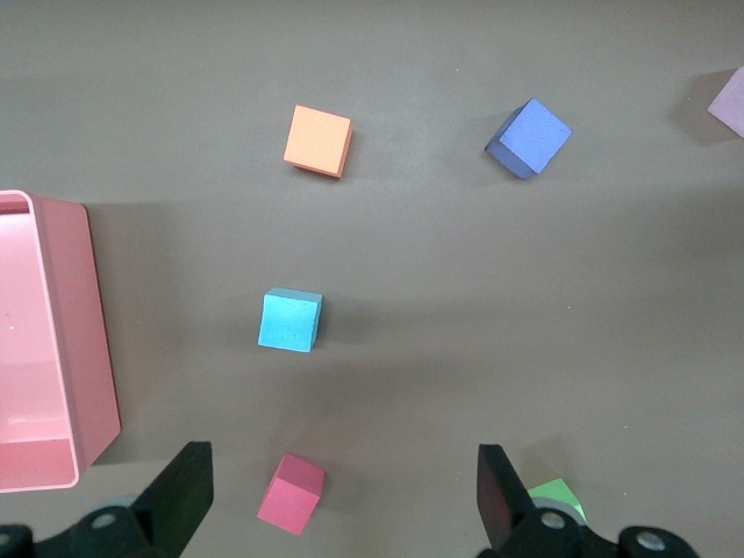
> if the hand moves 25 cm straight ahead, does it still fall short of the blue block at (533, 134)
yes
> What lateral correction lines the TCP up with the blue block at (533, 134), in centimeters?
right: 18.0 cm
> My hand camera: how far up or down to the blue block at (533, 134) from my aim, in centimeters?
up: 19.6 cm
